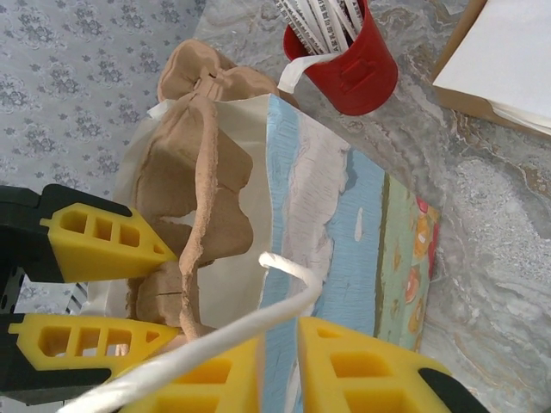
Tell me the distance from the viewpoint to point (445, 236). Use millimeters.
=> The depth is 343 mm.
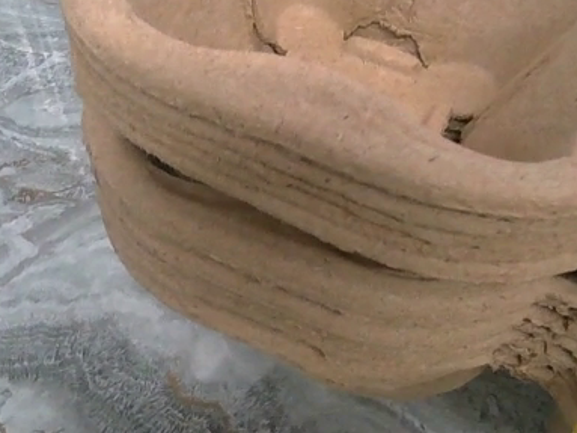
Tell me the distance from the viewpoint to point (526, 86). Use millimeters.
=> The depth is 121 mm.
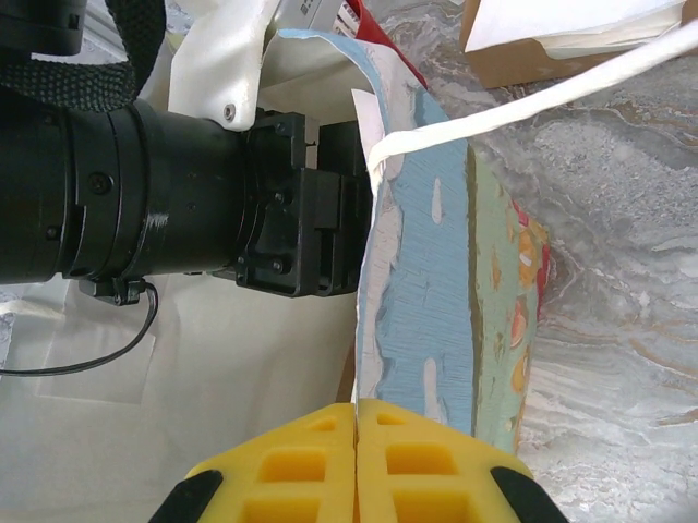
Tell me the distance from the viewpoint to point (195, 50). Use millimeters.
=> The depth is 159 mm.
